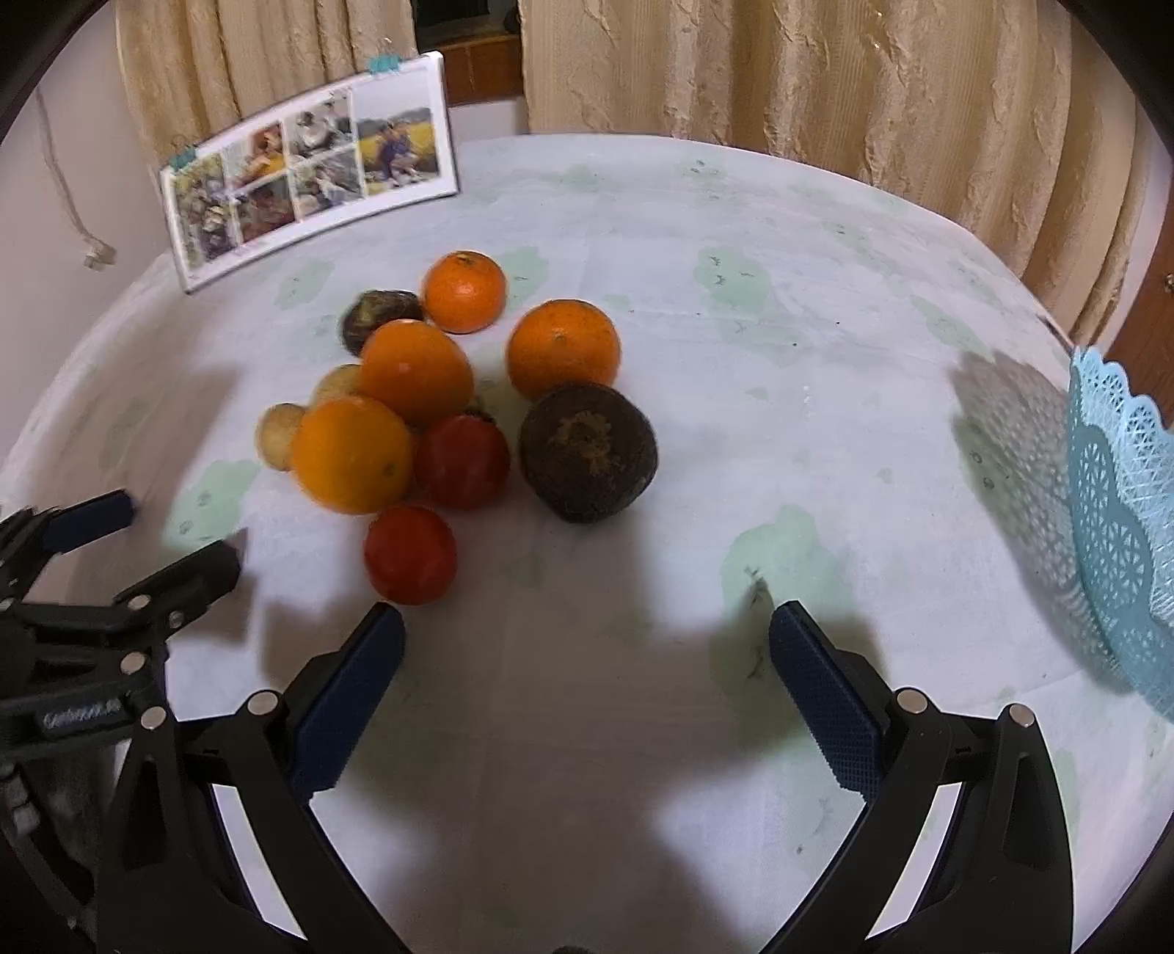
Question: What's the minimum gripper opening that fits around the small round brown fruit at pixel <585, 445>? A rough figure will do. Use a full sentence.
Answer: The span of the small round brown fruit at pixel <585, 445> from edge to edge is 4 cm.

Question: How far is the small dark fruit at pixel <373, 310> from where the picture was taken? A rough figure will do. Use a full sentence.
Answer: Relative to the camera, the small dark fruit at pixel <373, 310> sits at a depth of 17 cm.

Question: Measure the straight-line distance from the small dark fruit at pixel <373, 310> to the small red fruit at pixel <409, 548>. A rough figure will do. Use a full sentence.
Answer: The direct distance between the small dark fruit at pixel <373, 310> and the small red fruit at pixel <409, 548> works out to 12 cm.

